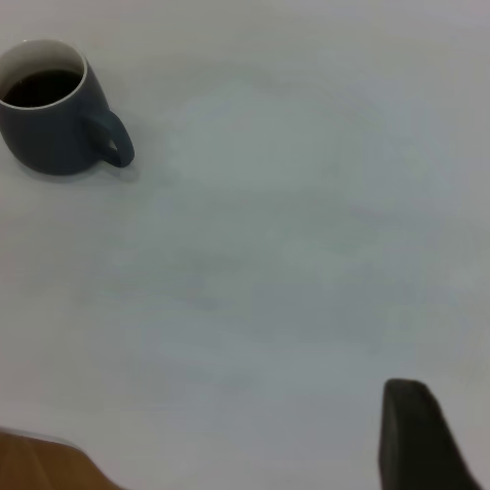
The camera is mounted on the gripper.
(1) If the image were mistakenly rotated a full 360 degrees, which side of centre would the cup land on, left or right?
Solution: left
(2) If this photo were rotated 180 degrees, which side would the cup be on, right or left?
Solution: right
